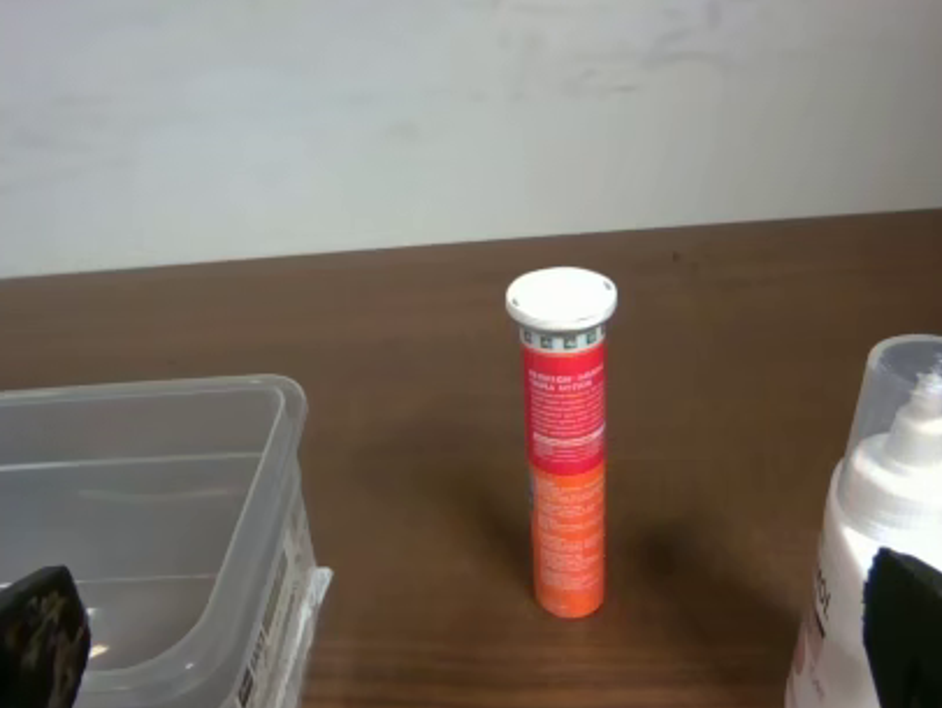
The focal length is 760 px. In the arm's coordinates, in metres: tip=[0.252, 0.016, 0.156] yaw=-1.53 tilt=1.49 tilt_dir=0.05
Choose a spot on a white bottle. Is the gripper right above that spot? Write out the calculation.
White bottle: pixel (901, 495)
Spot straight below the gripper: below the image
Gap right in the image: about 0.103 m
Gap up in the image: about 0.071 m
Image right, in the arm's axes = (cos(yaw), sin(yaw)) = (cos(-1.53), sin(-1.53)) = (0.041, -0.999)
Image up, in the arm's axes = (-sin(yaw), cos(yaw)) = (0.999, 0.041)
Move = gap right * image right + gap up * image up = 0.103 * (0.041, -0.999) + 0.071 * (0.999, 0.041) = (0.075, -0.100) m
Goal = tip + move = (0.252, 0.016) + (0.075, -0.100) = (0.327, -0.084) m
Length of the move = sqrt(0.075^2 + (-0.100)^2) = 0.125 m
Lined up (within 0.02 m)? 0.125 >= 0.02, so no
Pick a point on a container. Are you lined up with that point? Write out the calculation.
Container: pixel (560, 298)
Spot straight below the gripper: below the image
Gap right in the image: about 0.031 m
Gap up in the image: about 0.140 m
Image right, in the arm's axes = (cos(yaw), sin(yaw)) = (cos(-1.53), sin(-1.53)) = (0.041, -0.999)
Image up, in the arm's axes = (-sin(yaw), cos(yaw)) = (0.999, 0.041)
Move = gap right * image right + gap up * image up = 0.031 * (0.041, -0.999) + 0.140 * (0.999, 0.041) = (0.141, -0.025) m
Goal = tip + move = (0.252, 0.016) + (0.141, -0.025) = (0.393, -0.009) m
Length of the move = sqrt(0.141^2 + (-0.025)^2) = 0.143 m
Lined up (within 0.02 m)? 0.143 >= 0.02, so no
